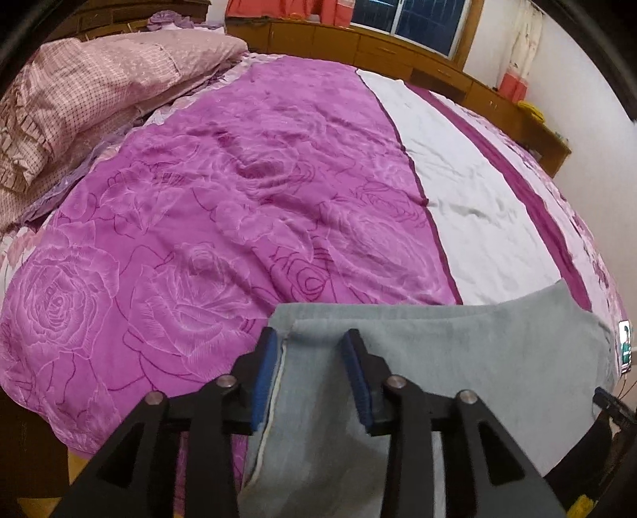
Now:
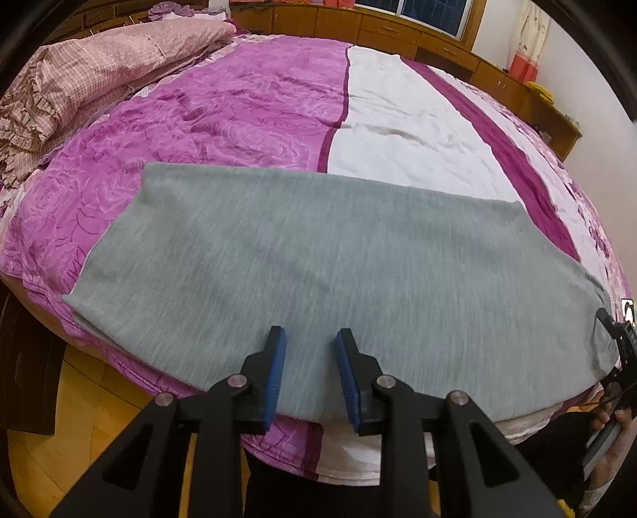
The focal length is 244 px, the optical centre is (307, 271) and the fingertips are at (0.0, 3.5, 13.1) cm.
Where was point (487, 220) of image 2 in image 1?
[550, 307]
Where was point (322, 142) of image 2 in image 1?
[433, 238]
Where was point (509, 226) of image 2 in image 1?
[560, 306]
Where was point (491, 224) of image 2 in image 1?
[552, 310]
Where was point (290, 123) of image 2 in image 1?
[384, 200]
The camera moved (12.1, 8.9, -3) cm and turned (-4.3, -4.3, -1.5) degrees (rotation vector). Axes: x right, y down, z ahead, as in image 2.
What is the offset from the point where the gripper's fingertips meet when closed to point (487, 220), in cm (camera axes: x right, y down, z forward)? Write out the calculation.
Same point in image 1: (550, 307)
Lens distortion: too large to triangulate
Depth ≈ 18.1 cm
Right of the camera ≈ 17.0 cm
Down from the camera ≈ -4.8 cm
From the fingertips = (right, down, depth) - fingertips = (17.0, -4.8, 18.1) - (0.0, 3.5, 13.1) = (17.0, -8.3, 5.0) cm
Between the fingers? no
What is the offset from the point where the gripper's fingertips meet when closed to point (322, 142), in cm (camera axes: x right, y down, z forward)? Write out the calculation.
Same point in image 1: (433, 238)
Lens distortion: too large to triangulate
Depth ≈ 22.7 cm
Right of the camera ≈ 1.5 cm
Down from the camera ≈ -13.4 cm
From the fingertips = (right, down, depth) - fingertips = (1.5, -13.4, 22.7) - (0.0, 3.5, 13.1) = (1.5, -16.9, 9.6) cm
Between the fingers? no
